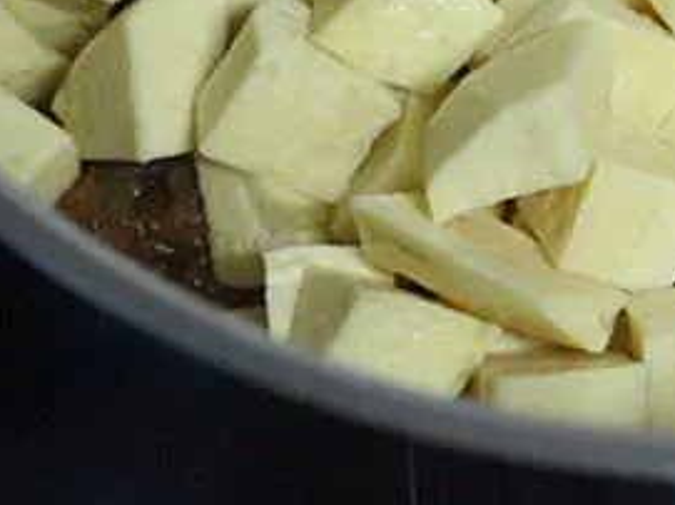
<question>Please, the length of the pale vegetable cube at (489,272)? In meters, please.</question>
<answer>0.036</answer>
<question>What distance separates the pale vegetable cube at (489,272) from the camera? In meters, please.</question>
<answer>0.424</answer>
